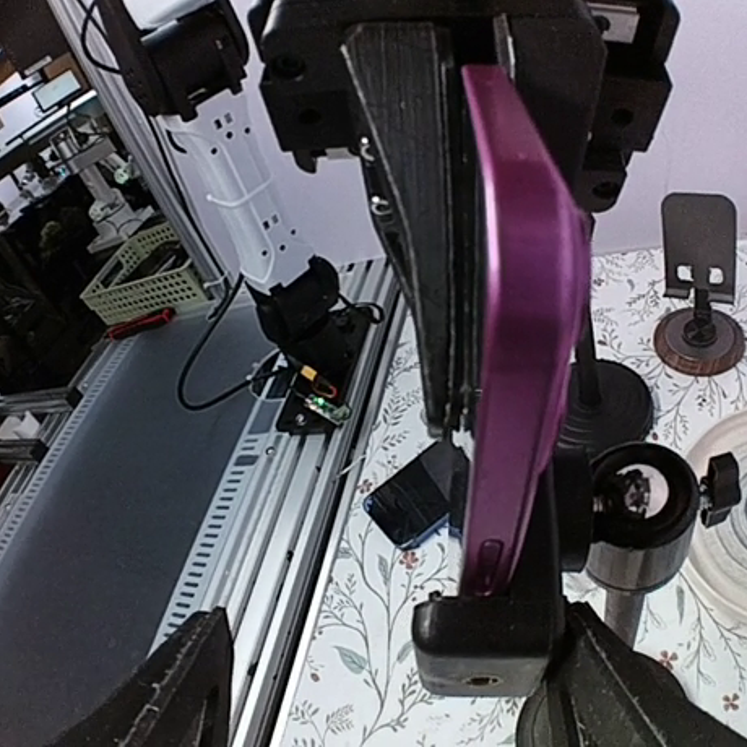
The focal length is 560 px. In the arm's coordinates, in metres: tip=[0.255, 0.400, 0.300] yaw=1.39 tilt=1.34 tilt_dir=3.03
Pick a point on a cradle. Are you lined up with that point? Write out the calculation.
Cradle: at (491, 634)
Spot straight below the gripper: below the picture
Error right in the picture ~ 0.020 m
Error up in the picture ~ -0.006 m (as if seen from straight overhead; perspective puts the point's pixel above the landing spot)
Picture right, in the arm's axes = (cos(yaw), sin(yaw)) = (cos(1.39), sin(1.39)) = (0.180, 0.984)
Picture up, in the arm's axes = (-sin(yaw), cos(yaw)) = (-0.984, 0.180)
Move = error right * picture right + error up * picture up = 0.020 * (0.180, 0.984) + (-0.006) * (-0.984, 0.180) = (0.010, 0.019) m
Goal = tip + move = (0.255, 0.400) + (0.010, 0.019) = (0.265, 0.419) m
Distance to move = sqrt(0.010**2 + 0.019**2) = 0.021 m
Lined up (within 0.02 m)? 0.021 >= 0.02, so no
